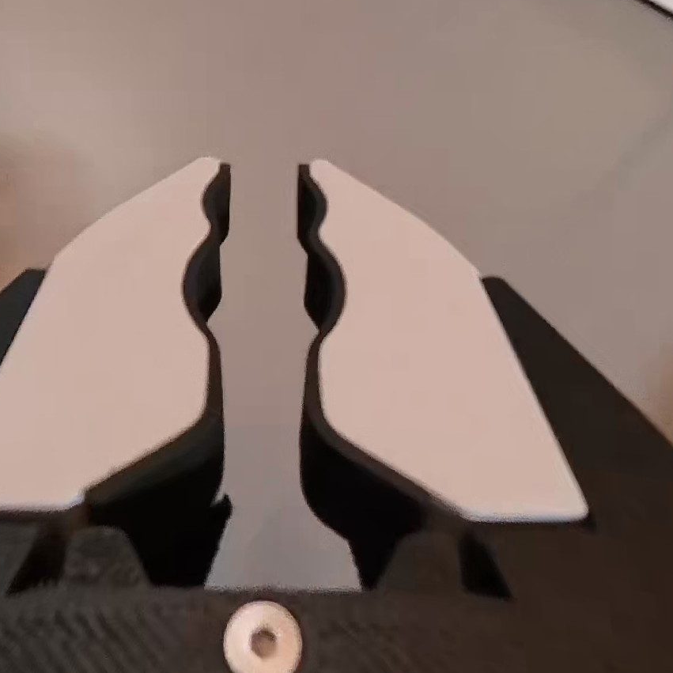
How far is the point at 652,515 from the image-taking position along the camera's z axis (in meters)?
0.07

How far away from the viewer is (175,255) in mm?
96

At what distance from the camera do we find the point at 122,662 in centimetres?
5.4

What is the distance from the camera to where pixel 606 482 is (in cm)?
7.6

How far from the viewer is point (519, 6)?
284 millimetres

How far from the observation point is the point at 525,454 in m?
0.08

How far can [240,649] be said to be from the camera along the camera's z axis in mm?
58

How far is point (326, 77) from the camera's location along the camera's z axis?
0.810ft

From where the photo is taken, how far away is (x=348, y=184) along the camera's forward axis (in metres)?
0.12
